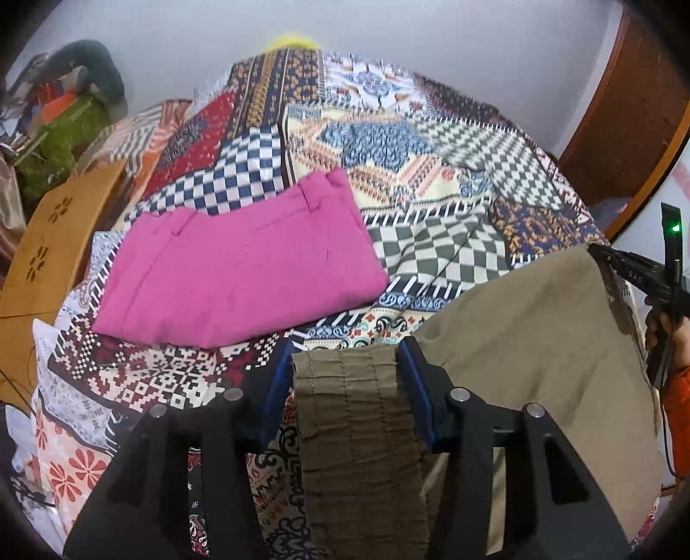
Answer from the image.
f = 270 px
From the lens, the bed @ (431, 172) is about 24.7 centimeters away.
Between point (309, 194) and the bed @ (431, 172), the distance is 12.6 centimeters.
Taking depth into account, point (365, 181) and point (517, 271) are 16.5 centimeters apart.
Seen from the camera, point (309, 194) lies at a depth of 24.3 centimeters.
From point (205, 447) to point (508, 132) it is 59.0 centimeters.
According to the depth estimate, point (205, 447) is 5.3 centimeters from the camera.
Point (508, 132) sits 38.9 centimeters from the camera.
